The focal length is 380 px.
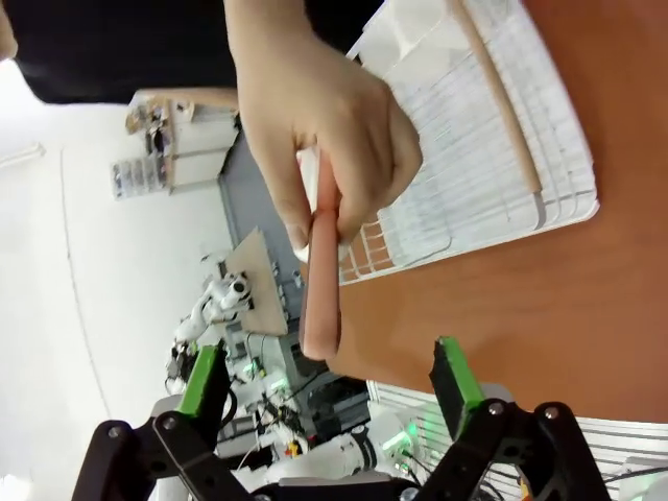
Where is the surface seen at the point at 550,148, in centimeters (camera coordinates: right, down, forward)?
(25.8, -13.1, 38.8)

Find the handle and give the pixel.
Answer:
(321, 282)

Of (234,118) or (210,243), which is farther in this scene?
(210,243)

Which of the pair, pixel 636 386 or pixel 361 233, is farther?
pixel 361 233

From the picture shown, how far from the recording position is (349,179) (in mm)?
231

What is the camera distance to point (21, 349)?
3.832 metres

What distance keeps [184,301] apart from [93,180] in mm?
2366

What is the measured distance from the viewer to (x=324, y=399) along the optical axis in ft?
7.886

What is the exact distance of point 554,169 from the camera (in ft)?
1.281

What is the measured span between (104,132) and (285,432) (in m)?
5.105

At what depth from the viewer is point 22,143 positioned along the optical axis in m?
4.072

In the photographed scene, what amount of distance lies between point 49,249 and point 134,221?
1.398m

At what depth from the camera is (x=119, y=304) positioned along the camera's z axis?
4.782 metres

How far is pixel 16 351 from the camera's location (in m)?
3.775

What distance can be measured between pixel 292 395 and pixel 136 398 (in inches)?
152.75

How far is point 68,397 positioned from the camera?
13.320ft

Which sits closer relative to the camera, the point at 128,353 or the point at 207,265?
the point at 128,353

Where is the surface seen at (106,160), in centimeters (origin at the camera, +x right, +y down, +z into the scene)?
(-355.3, -153.1, 503.2)
